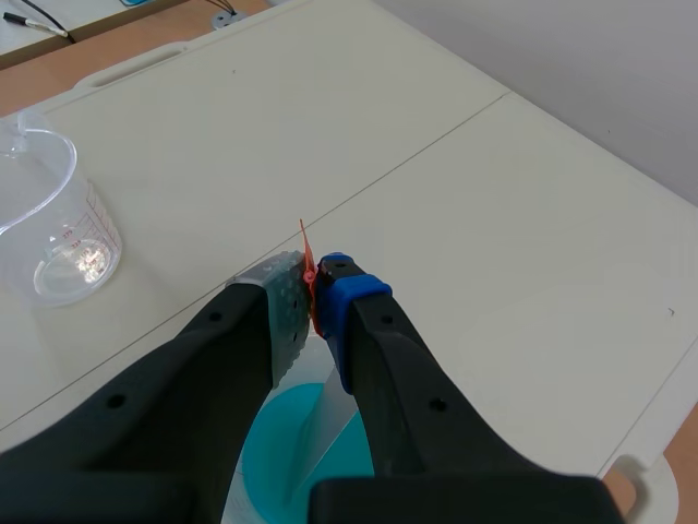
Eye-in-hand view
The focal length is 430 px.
Pixel [556, 38] closer than pixel [160, 66]? True or false?
false
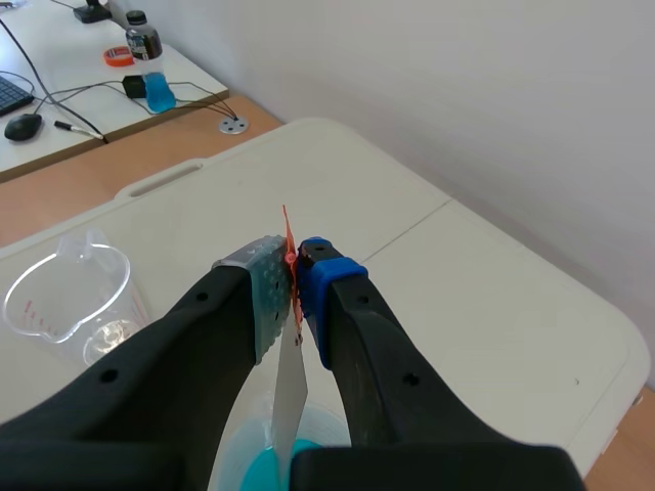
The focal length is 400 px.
The mouse seen at [23, 126] closer than pixel [559, 137]? True or false?
false
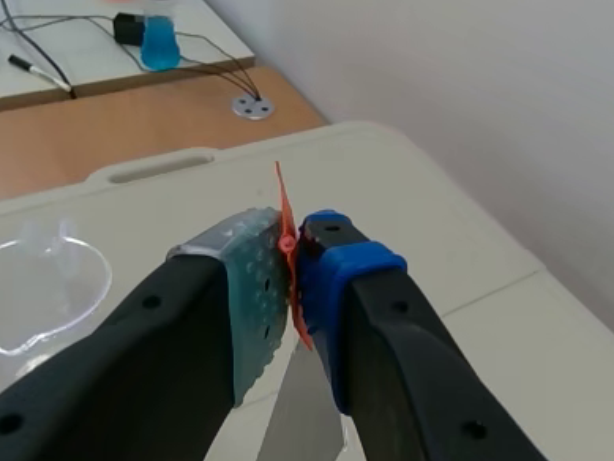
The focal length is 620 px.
Pixel [325, 98] closer than the orange handle seen at [291, 253]? True or false?
false
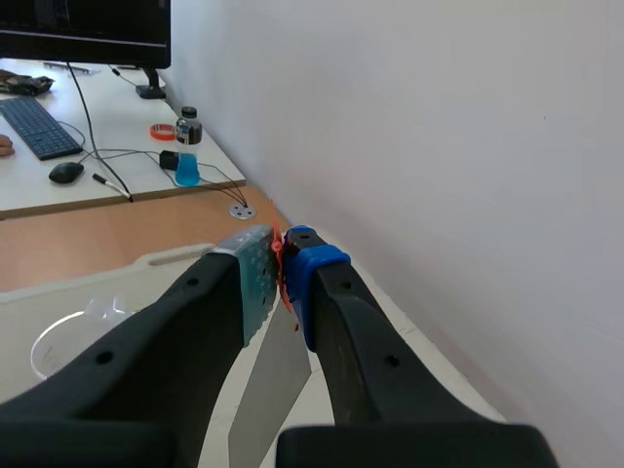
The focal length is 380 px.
Pixel [105, 154] closer than the small orange handle seen at [277, 248]? True or false?
false
